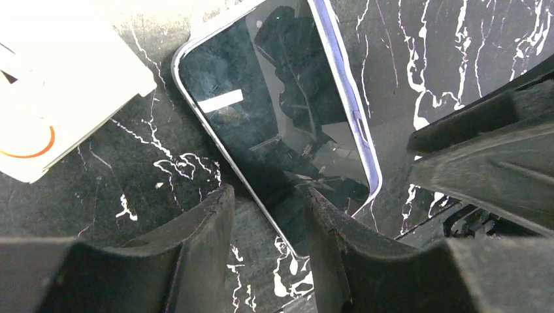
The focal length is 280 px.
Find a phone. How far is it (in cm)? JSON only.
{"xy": [260, 70], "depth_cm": 14.7}
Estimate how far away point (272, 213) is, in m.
0.18
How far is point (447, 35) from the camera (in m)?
0.20
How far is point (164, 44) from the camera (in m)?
0.12
